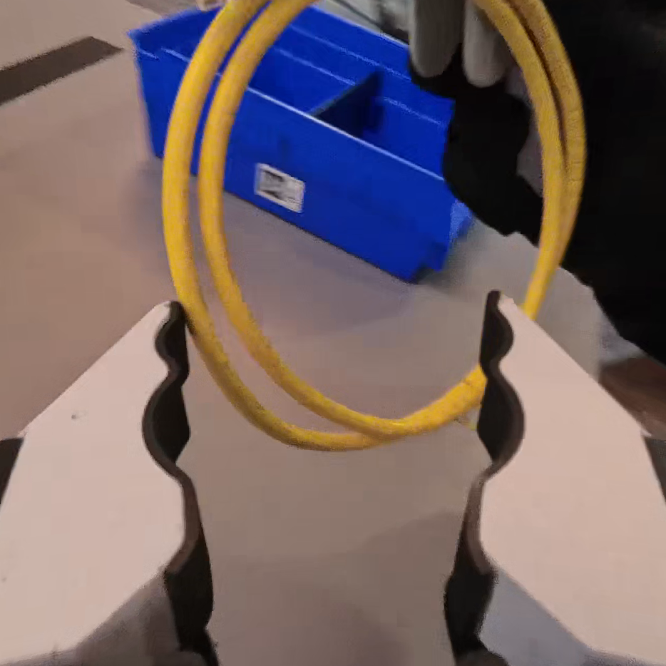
Q1. For this image, determine the depth of the surface at (461, 473).
A1. I'd say 365 millimetres.

Q2. Going by depth from the camera, is the surface at (283, 133) the nearer one relative to the surface at (557, 545)?
A2. No.

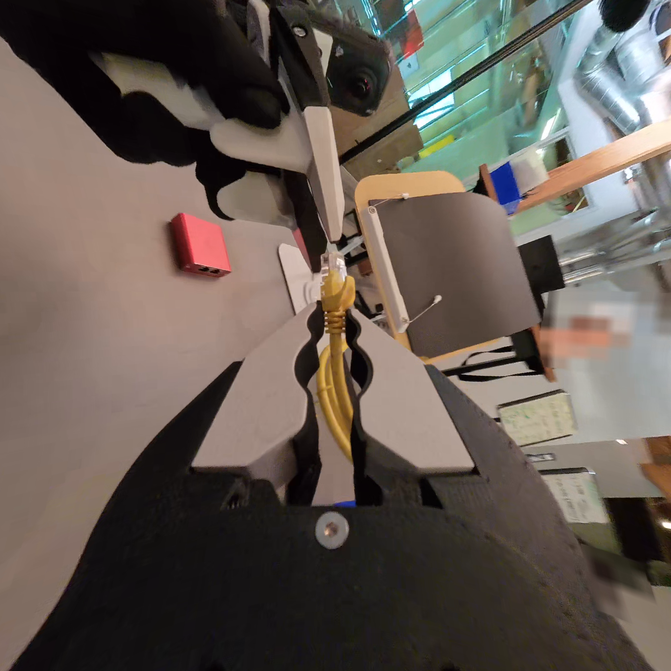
Q3. For this image, determine the depth of the surface at (326, 523).
A3. I'd say 51 millimetres.

Q4. Going by depth from the camera, is the surface at (110, 278) the nearer one relative to the surface at (440, 18)?
A4. Yes.

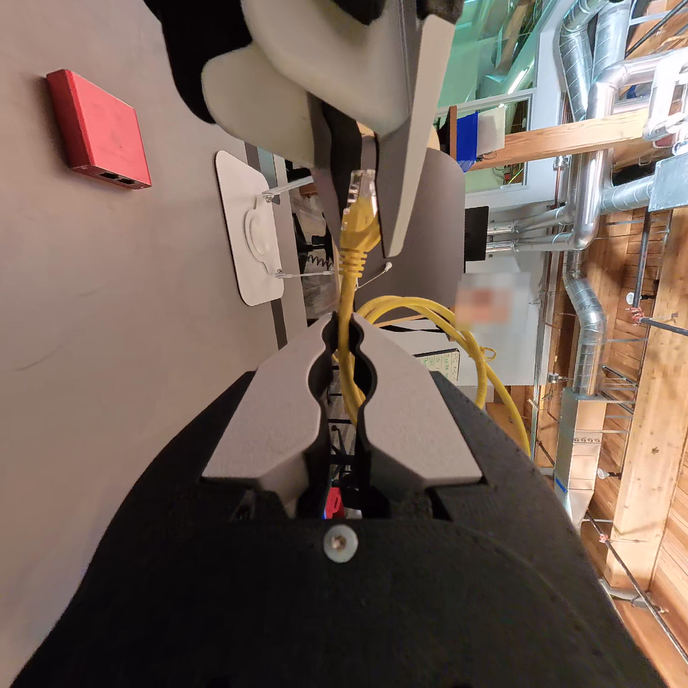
Q5. For this image, determine the depth of the surface at (650, 456).
A5. I'd say 2812 millimetres.

Q6. Going by depth from the camera, is the surface at (125, 443) the nearer one relative to the surface at (392, 552)?
A6. No.

